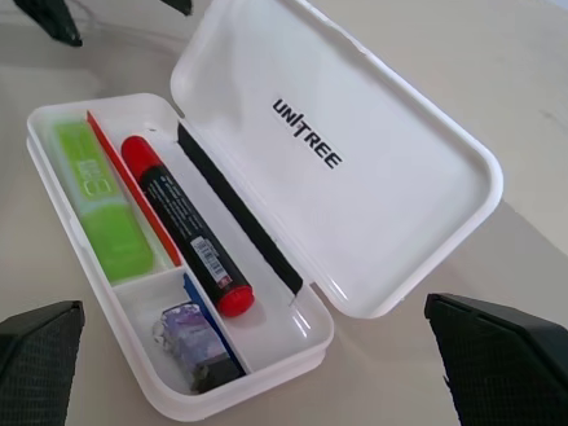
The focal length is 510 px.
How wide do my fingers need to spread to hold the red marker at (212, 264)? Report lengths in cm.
1.8 cm
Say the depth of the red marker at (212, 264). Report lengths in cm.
25.1 cm
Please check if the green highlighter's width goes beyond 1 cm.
yes
